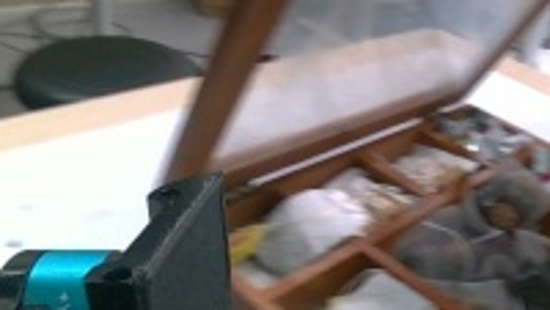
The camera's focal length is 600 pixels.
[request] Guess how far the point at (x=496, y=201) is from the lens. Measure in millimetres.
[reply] Somewhere near 323 millimetres.
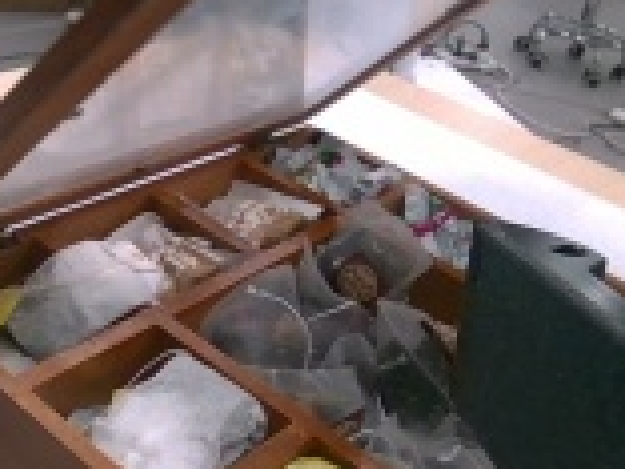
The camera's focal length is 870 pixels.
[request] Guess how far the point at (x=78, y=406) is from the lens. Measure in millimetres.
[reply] Somewhere near 266 millimetres.
